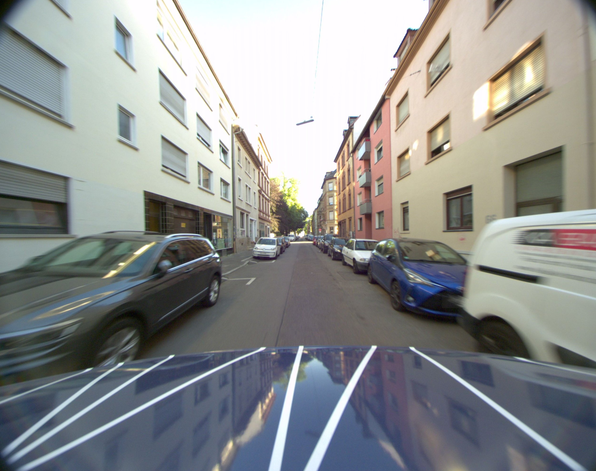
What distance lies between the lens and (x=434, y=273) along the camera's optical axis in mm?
4106

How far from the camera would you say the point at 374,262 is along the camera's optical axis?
6.27 m

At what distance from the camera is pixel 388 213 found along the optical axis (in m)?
15.3

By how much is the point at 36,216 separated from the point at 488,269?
27.8 feet

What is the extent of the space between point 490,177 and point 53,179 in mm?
12094

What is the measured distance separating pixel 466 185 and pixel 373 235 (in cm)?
1110

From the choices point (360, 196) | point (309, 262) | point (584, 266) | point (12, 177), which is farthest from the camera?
point (360, 196)

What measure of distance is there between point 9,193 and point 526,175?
12723 mm

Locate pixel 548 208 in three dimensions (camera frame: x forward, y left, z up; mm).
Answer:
(5536, -6548, 703)

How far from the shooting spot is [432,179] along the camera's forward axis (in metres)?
10.1

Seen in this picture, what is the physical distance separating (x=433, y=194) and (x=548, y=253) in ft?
31.0

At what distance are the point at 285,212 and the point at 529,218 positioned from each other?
167 feet

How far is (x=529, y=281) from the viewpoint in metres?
1.92

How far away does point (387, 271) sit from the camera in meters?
4.95

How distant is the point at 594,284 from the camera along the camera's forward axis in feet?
4.94

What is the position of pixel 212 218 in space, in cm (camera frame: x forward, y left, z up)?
(1370, 543, 108)

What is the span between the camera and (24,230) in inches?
185

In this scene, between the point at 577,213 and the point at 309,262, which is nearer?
the point at 577,213

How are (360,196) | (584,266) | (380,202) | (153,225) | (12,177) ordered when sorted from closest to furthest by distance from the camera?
(584,266) → (12,177) → (153,225) → (380,202) → (360,196)

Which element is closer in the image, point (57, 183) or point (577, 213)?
point (577, 213)

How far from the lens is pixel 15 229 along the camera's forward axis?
454cm

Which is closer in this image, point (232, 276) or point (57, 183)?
point (57, 183)

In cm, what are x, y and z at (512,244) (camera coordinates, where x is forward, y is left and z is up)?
(218, -221, -10)
